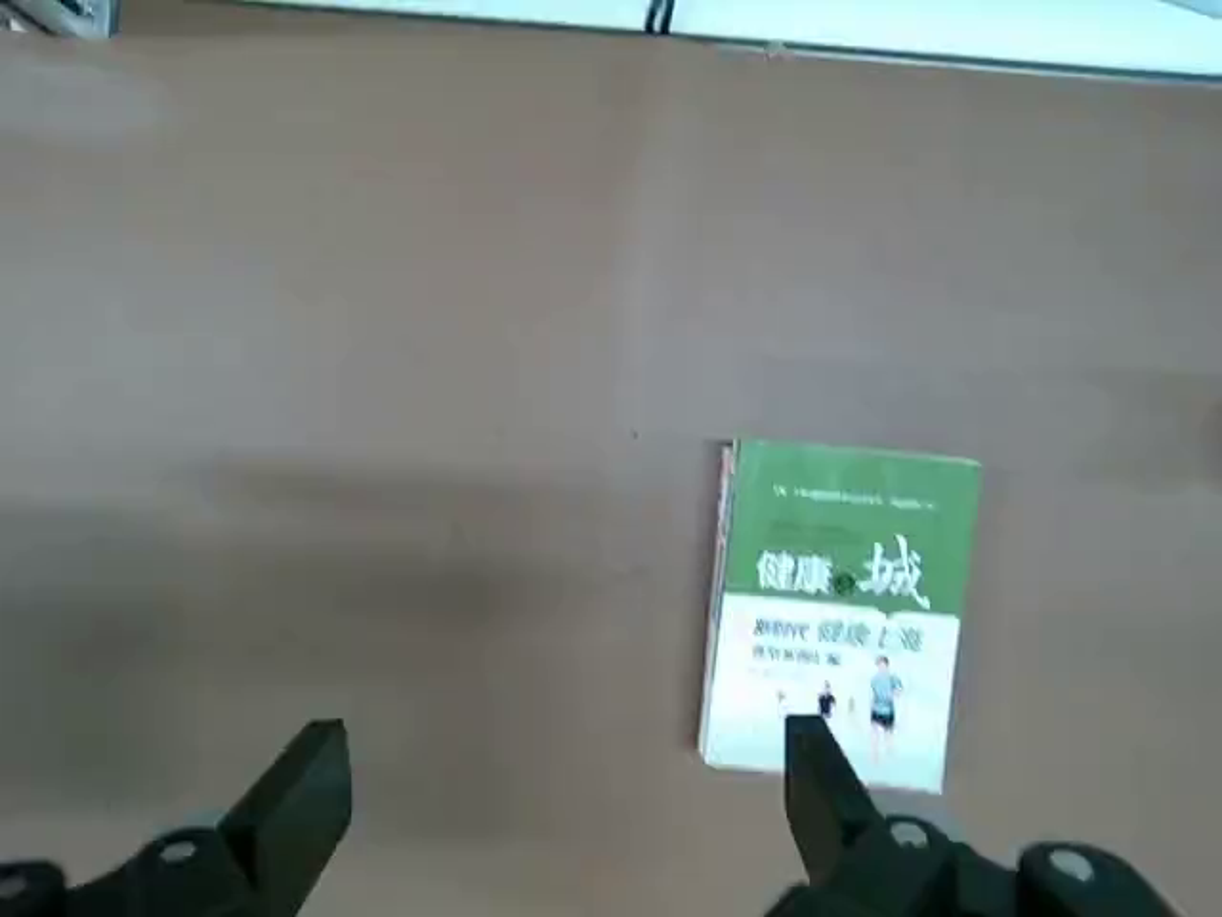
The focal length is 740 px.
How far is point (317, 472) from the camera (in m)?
0.578
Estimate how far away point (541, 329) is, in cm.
57.1
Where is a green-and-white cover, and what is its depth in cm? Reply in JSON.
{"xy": [842, 543], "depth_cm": 52.9}
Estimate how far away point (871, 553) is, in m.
0.529
